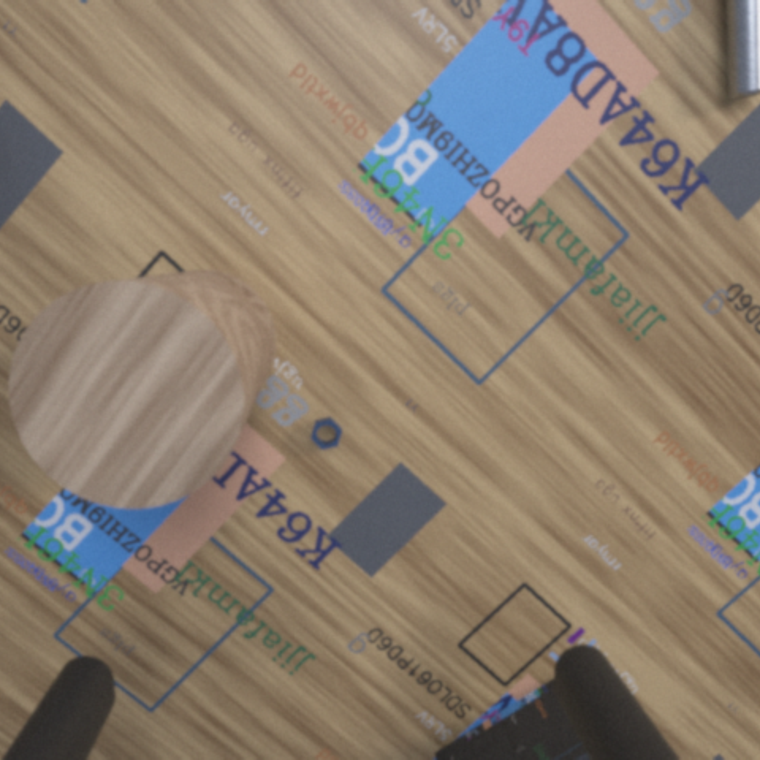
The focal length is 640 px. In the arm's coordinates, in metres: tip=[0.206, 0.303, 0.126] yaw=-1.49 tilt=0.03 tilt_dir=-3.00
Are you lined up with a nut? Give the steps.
Nut: at (326, 442)
Where the gripper would land: (331, 513)
Offset right in the picture ≈ -0.001 m
Offset up in the picture ≈ 0.027 m
Picture right, in the arm's axes = (cos(yaw), sin(yaw)) = (cos(-1.49), sin(-1.49)) = (0.081, -0.997)
Picture up, in the arm's axes = (-sin(yaw), cos(yaw)) = (0.997, 0.081)
Move = offset right * picture right + offset up * picture up = -0.001 * (0.081, -0.997) + 0.027 * (0.997, 0.081) = (0.027, 0.003) m
Target = tip + move = (0.206, 0.303) + (0.027, 0.003) = (0.233, 0.306) m
Length of the move = sqrt(0.027^2 + 0.003^2) = 0.027 m
Lined up (within 0.02 m)? 0.027 >= 0.02, so no
